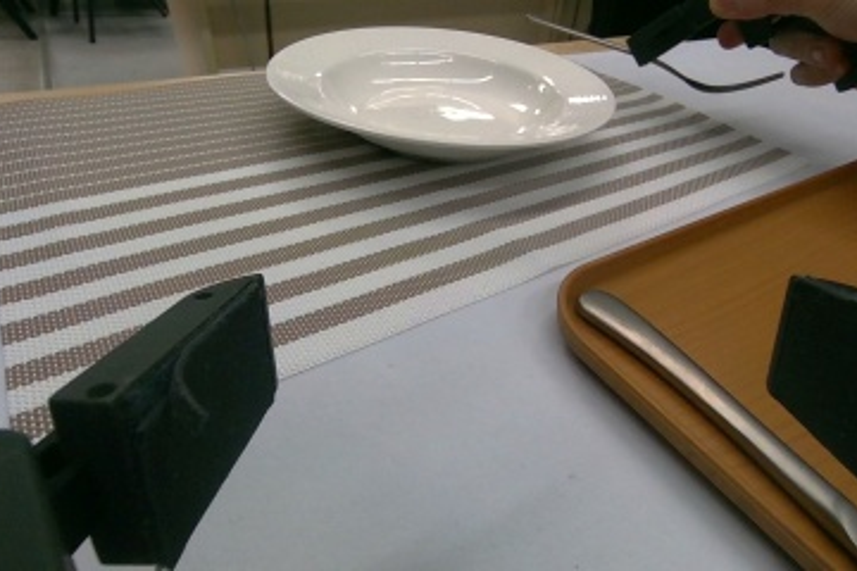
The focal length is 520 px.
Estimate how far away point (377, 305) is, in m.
0.20
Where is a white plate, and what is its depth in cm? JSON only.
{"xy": [453, 96], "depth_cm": 37.1}
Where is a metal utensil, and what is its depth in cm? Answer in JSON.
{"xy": [605, 310], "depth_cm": 20.1}
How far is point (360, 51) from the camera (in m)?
0.36
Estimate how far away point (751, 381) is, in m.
0.19
